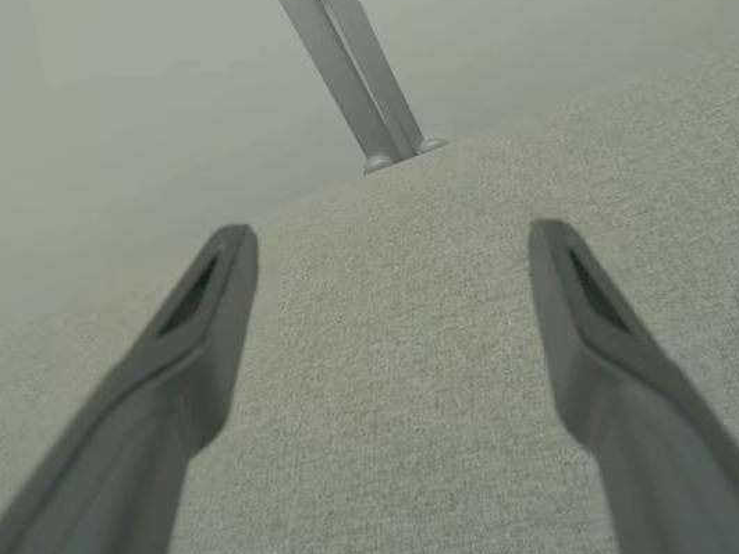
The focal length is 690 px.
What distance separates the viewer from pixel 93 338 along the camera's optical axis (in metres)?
0.47

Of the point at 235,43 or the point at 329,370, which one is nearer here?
the point at 329,370

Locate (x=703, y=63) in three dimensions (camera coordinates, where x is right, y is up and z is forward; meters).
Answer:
(0.207, 0.132, 0.410)

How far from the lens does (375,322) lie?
1.125 feet

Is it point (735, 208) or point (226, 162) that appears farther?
point (226, 162)

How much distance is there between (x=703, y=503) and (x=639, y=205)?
278 mm

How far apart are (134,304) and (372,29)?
15.58 inches

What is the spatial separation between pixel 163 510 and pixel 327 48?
71.0 cm

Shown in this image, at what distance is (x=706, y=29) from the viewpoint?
2.190 ft

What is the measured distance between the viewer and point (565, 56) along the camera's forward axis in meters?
0.70

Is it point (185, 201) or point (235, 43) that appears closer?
point (235, 43)

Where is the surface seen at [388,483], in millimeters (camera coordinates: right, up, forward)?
(8, -77, 270)

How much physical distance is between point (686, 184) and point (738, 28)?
0.46 meters

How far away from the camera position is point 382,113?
775 millimetres

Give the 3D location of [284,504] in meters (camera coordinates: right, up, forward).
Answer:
(-0.033, -0.089, 0.285)

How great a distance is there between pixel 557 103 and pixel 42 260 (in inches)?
30.71

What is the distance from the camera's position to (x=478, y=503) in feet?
0.81

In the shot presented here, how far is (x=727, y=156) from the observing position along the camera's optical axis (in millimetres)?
324

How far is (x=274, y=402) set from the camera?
1.085ft

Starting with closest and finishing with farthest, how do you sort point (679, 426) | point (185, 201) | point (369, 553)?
1. point (679, 426)
2. point (369, 553)
3. point (185, 201)

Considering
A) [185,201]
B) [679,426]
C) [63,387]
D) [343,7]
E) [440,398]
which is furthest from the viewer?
[185,201]

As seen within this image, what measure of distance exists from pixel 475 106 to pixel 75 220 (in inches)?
21.58

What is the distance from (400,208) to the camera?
0.42 metres
